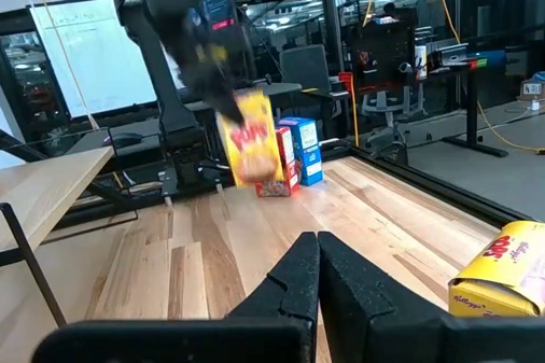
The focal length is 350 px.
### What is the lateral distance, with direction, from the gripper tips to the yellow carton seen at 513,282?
10 centimetres to the right

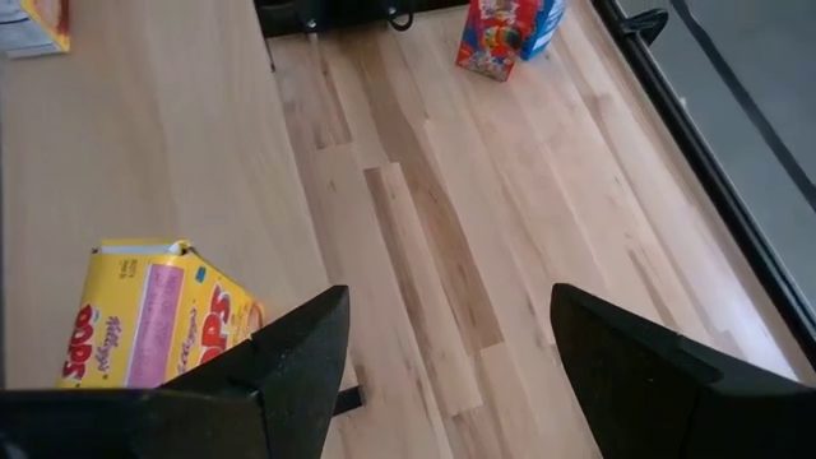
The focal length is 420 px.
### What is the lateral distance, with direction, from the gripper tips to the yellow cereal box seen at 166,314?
10 centimetres to the left

